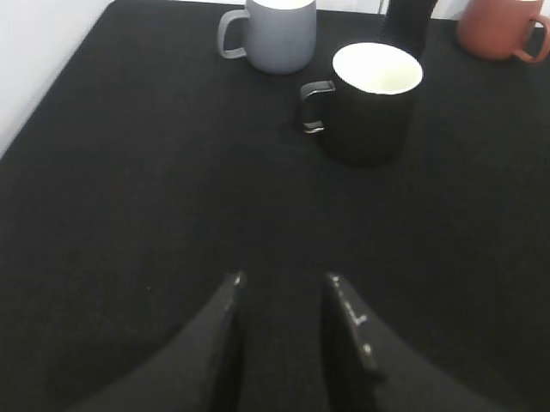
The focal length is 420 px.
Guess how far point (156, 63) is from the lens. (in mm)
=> about 511 millimetres
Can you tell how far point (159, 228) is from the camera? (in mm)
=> about 346 millimetres
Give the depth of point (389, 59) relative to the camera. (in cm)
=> about 40.2 centimetres
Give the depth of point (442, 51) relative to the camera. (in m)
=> about 0.565 metres
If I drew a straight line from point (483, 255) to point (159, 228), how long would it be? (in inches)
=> about 10.3 inches
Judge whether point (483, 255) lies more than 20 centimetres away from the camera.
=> yes
